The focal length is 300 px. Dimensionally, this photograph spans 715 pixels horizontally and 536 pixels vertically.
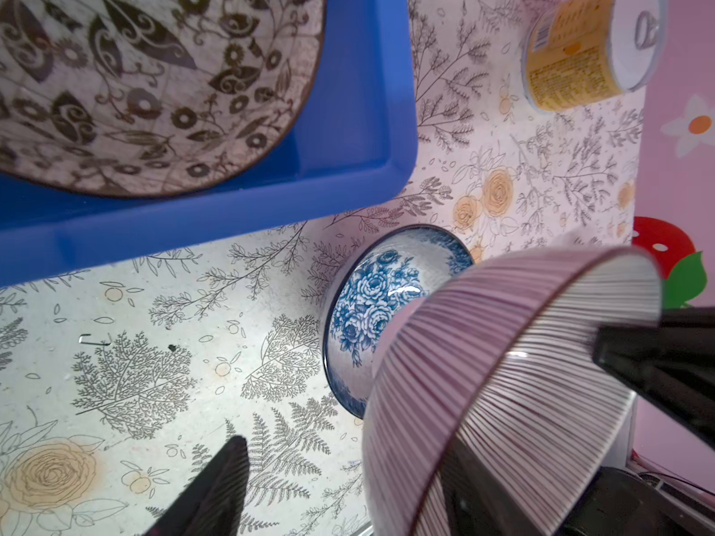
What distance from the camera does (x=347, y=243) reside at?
216 millimetres

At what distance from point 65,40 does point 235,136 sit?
60 millimetres

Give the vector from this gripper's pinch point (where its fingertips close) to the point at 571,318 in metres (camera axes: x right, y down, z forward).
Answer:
(0.084, -0.037, 0.023)

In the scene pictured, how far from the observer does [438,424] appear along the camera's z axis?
67 millimetres

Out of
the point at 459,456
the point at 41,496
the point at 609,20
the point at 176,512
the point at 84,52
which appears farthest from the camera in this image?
the point at 609,20

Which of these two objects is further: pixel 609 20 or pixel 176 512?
pixel 609 20

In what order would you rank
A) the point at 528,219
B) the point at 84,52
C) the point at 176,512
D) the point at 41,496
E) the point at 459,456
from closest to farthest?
the point at 176,512
the point at 459,456
the point at 84,52
the point at 41,496
the point at 528,219

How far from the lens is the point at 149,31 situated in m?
0.110

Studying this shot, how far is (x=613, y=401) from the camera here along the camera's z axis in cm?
12.3

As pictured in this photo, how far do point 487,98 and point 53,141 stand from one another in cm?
27.3

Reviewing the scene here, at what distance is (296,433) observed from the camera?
8.76 inches

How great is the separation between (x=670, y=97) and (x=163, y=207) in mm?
568

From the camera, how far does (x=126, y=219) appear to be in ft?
0.242

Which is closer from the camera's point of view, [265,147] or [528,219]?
[265,147]

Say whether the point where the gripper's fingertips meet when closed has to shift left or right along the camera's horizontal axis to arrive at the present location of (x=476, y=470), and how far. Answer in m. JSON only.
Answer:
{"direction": "right", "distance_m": 0.034}

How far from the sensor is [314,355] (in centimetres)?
22.0

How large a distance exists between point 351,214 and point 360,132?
9.5cm

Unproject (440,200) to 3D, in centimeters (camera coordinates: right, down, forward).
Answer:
(6.7, -5.1, 24.9)

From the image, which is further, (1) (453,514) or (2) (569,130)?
(2) (569,130)

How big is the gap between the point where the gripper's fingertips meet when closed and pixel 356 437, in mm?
179

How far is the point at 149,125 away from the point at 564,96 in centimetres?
29.7

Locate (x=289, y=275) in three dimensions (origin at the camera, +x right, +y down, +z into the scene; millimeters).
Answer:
(-46, 6, 200)

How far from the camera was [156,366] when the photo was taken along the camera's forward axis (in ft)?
0.561

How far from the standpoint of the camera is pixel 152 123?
0.108 m

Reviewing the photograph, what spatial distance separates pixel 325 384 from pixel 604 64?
0.295m

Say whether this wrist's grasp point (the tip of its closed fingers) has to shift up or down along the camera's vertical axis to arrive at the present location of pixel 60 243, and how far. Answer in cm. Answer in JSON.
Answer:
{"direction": "up", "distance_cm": 6.0}

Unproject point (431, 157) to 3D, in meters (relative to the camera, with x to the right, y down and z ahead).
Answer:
(0.056, -0.079, 0.238)
